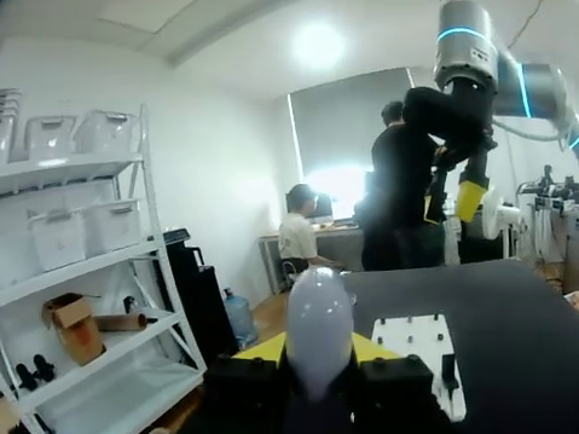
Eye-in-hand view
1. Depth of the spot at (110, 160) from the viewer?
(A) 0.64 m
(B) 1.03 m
(B) 1.03 m
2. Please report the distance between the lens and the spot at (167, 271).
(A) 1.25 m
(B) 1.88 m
(A) 1.25 m
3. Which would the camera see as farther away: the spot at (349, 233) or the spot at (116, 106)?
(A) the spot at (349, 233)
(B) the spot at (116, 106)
(A) the spot at (349, 233)
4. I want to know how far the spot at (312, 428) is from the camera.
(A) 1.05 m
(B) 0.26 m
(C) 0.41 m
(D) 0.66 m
(B) 0.26 m
